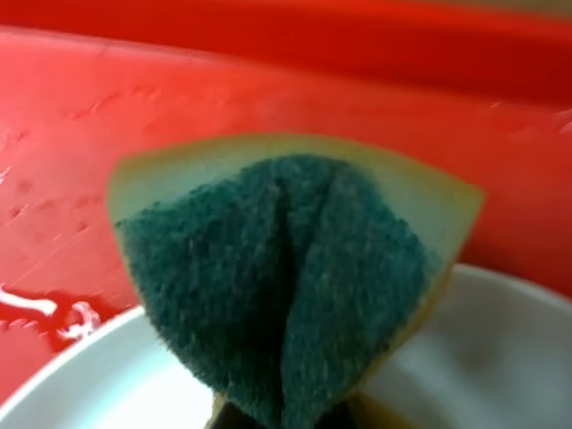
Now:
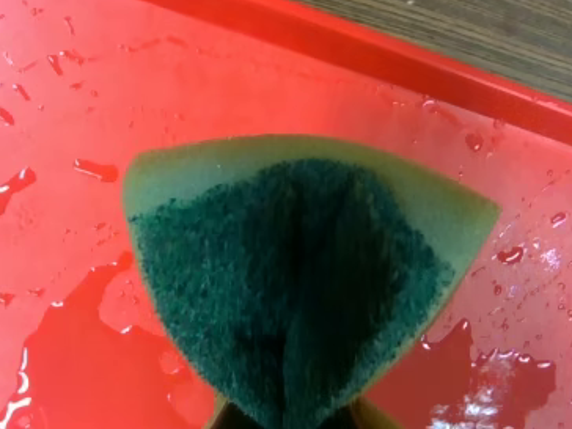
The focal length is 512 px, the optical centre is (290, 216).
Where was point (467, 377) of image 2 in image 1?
out of view
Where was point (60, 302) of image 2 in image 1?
out of view
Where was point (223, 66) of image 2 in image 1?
[221, 116]
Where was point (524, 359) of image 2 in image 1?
out of view
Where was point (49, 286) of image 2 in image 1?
out of view
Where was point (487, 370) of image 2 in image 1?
out of view
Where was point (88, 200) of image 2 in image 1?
[16, 363]
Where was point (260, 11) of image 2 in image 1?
[260, 14]
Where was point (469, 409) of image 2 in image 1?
out of view
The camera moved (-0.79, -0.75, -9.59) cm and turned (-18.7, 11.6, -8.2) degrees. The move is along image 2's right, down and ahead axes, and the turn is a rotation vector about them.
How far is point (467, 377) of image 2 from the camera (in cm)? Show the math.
Match in image 1: out of view, so can't triangulate
Estimated depth: about 26.1 cm
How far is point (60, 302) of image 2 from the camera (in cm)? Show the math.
Match in image 1: out of view, so can't triangulate
Estimated depth: about 20.7 cm
